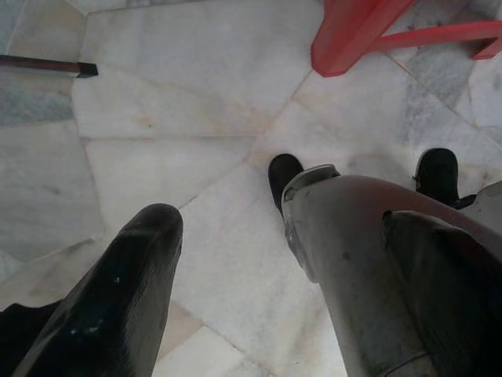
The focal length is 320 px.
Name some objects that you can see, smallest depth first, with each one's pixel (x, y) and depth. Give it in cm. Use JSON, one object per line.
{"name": "black shoe", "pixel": [437, 174], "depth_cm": 58.4}
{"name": "black shoe", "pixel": [282, 169], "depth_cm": 59.3}

